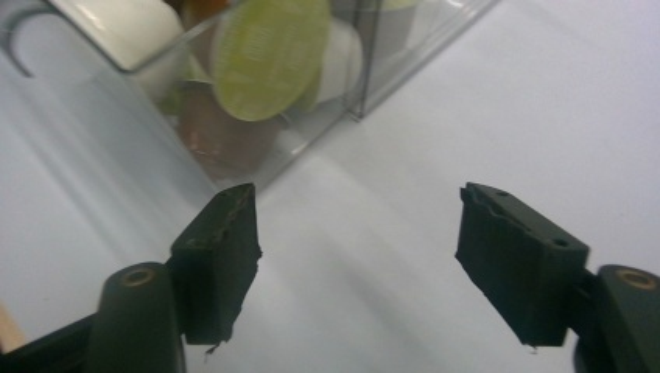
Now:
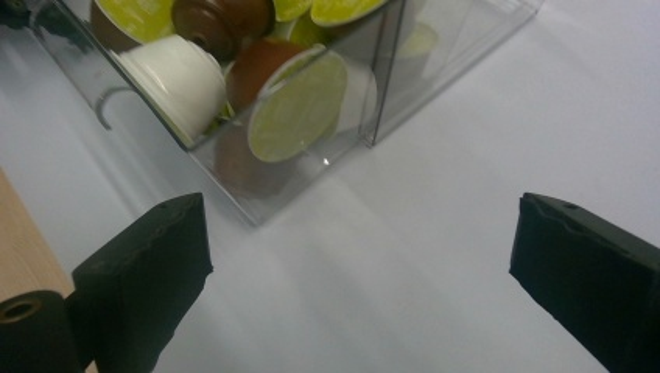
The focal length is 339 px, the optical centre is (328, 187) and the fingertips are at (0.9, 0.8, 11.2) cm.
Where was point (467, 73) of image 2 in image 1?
[454, 42]
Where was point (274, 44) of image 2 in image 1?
out of view
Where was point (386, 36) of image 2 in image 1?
out of view
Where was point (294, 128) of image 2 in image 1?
[270, 74]
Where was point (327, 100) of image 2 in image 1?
[307, 42]
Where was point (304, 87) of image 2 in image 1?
[278, 14]
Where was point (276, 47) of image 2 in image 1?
out of view
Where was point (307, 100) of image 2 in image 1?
[283, 34]
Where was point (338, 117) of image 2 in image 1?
[320, 75]
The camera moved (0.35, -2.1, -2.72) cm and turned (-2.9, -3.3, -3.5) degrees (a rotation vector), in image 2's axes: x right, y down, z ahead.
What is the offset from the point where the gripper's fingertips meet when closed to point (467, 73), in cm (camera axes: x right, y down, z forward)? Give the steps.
Match in image 1: (454, 42)
Lens distortion: small
With the camera's turn undone = (454, 42) rotated by (2.9, 3.3, 3.5) degrees = (490, 26)
Parallax in y = 26 - 73 = -47 px
Pixels from centre = 26 - 187 = -161 px
Depth = (focal length * move down - pixels from centre * move ahead) / parallax = (339 * (-2.1) - (-161) * (-2.72)) / (-47) = (-711.9 - 437.92) / (-47) = -1149.82 / (-47) = 24.5 cm
Right of the camera = (x - centre x) * depth / focal length = (467 - 328) * 24.5 / 339 = 10.0 cm
Down from the camera = (y - centre y) * depth / focal length = (73 - 187) * 24.5 / 339 = -8.2 cm
Offset = (right, down, depth) - fingertips = (10.0, -8.2, 24.5) - (0.9, 0.8, 11.2) = (9.1, -9.0, 13.3) cm
Would closing now pinch that exact spot? no
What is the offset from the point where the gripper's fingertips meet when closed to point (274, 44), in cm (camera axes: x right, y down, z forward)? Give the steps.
Match in image 1: out of view, so can't triangulate
Estimated depth ≈ 13.2 cm
Right of the camera = (x - centre x) * depth / focal length = (274 - 328) * 13.2 / 339 = -2.1 cm
Down from the camera = (y - centre y) * depth / focal length = (44 - 187) * 13.2 / 339 = -5.6 cm
Offset = (right, down, depth) - fingertips = (-2.1, -5.6, 13.2) - (0.9, 0.8, 11.2) = (-3.0, -6.4, 2.0) cm
Would closing now pinch that exact spot? no
